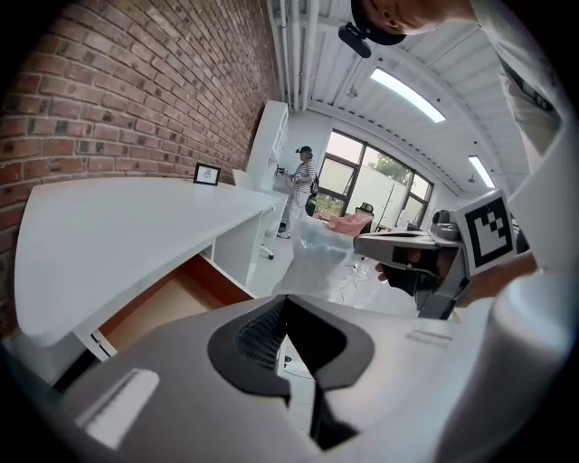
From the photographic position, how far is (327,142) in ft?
8.463

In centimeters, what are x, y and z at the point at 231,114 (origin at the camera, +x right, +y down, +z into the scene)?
(-47.2, -99.5, 91.3)

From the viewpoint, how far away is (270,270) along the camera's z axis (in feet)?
4.653

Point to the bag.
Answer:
[317,259]

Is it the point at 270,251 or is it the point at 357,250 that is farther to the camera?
the point at 270,251

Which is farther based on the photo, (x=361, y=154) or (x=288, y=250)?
(x=361, y=154)

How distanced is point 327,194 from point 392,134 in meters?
2.200

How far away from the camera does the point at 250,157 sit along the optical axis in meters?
1.530

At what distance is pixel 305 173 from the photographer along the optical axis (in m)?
2.173

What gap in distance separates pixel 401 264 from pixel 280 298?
13.7 cm

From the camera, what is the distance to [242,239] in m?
0.866

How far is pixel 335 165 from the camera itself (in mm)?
2949

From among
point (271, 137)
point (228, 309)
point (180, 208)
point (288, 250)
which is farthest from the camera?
point (288, 250)

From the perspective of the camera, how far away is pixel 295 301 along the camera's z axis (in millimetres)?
93

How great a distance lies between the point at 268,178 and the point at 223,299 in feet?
7.163

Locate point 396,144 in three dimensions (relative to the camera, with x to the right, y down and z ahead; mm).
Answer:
(2617, -2050, 2394)

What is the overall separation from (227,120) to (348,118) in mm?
2722

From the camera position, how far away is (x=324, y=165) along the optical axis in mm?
2955
